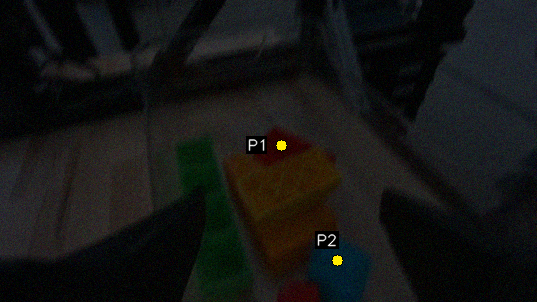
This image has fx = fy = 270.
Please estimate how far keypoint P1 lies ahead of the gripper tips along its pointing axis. 0.123 m
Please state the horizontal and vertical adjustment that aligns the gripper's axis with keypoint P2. Right by 0.028 m, down by 0.055 m
